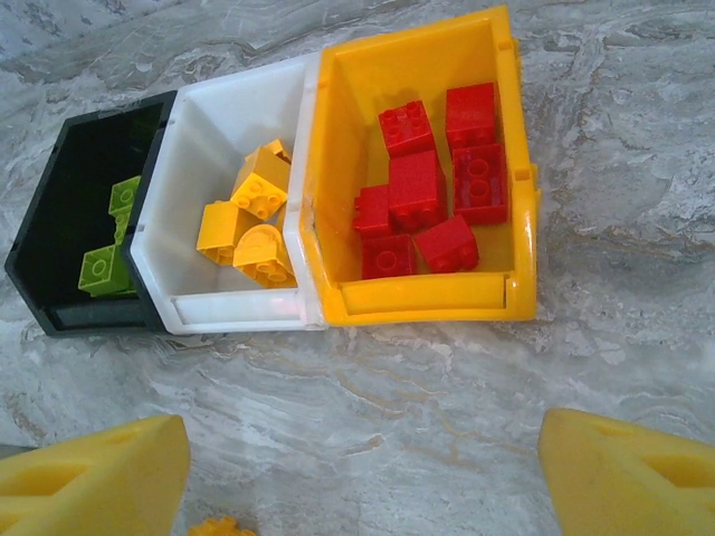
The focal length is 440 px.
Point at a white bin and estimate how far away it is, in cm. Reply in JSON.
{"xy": [225, 116], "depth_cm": 34.4}
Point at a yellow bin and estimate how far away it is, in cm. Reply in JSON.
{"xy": [373, 75], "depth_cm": 29.7}
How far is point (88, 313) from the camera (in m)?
0.32
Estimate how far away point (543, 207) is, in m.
0.28
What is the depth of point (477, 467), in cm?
23.6
